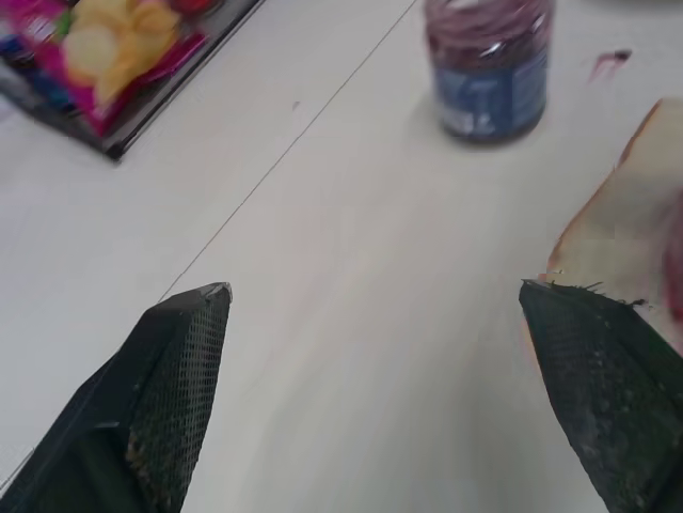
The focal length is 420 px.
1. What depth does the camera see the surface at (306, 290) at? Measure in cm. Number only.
23.2
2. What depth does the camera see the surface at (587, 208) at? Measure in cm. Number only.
19.0
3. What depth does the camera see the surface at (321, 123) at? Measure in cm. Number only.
29.7
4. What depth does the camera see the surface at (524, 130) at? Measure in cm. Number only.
23.4
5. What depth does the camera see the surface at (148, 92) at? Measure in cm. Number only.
38.6
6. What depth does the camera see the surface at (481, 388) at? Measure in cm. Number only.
17.4
